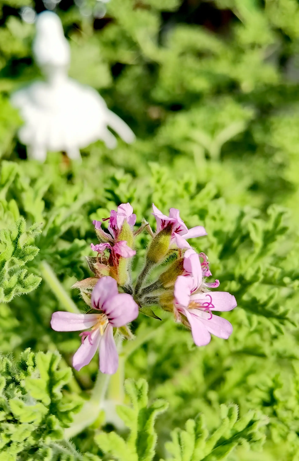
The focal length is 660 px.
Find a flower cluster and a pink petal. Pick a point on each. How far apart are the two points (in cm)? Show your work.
Flower cluster: pixel (139, 295), depth ≈ 15.1 cm
Pink petal: pixel (108, 352), depth ≈ 13.5 cm
Difference across the image ≈ 1.2 cm
Depth difference = 15.1 - 13.5 = 1.6 cm
Distance = √(difference across the image² + depth difference²) = √(1.2² + 1.6²) = 2.0 cm
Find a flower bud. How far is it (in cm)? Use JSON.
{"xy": [160, 245], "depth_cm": 15.2}
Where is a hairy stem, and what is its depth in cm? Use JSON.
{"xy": [97, 398], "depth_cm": 17.7}
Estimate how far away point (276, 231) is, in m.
0.191
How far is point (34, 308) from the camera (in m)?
0.210
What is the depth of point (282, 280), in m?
0.181
